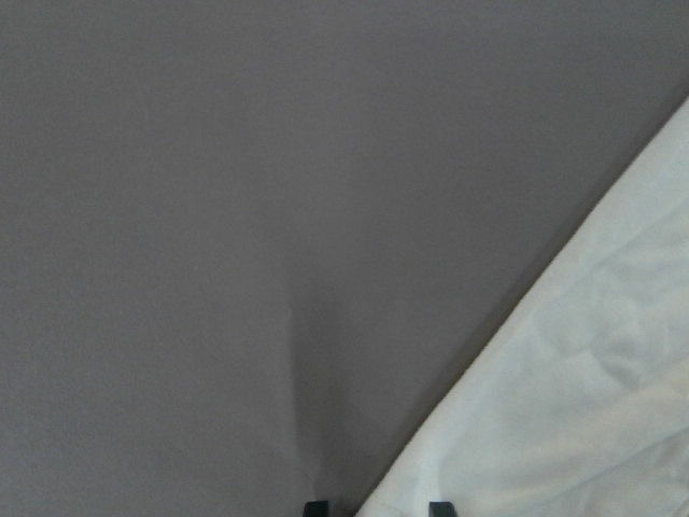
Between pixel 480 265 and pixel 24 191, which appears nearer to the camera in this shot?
pixel 24 191

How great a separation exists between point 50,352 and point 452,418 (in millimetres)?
118

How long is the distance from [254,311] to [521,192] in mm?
91

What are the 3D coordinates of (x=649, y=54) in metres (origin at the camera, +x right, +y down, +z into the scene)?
(0.100, -0.068, 0.163)

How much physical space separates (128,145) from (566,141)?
13.1 cm

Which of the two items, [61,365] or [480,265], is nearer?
[61,365]

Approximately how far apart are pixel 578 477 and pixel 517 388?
0.129ft

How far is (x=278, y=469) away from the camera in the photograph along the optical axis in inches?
5.98

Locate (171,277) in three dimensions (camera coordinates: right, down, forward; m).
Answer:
(-0.048, 0.004, 0.139)

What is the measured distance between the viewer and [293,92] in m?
0.14

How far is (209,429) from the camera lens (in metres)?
0.15

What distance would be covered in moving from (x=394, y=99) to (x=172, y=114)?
0.205ft

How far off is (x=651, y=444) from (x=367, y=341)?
0.353ft

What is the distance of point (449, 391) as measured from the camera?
0.16 m

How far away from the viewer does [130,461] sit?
0.14 metres

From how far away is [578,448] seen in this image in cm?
16.8

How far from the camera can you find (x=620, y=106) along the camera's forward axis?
163mm

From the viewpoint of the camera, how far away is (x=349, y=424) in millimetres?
155

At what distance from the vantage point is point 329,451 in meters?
0.15

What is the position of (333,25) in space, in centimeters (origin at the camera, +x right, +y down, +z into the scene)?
(-0.3, -6.6, 14.1)
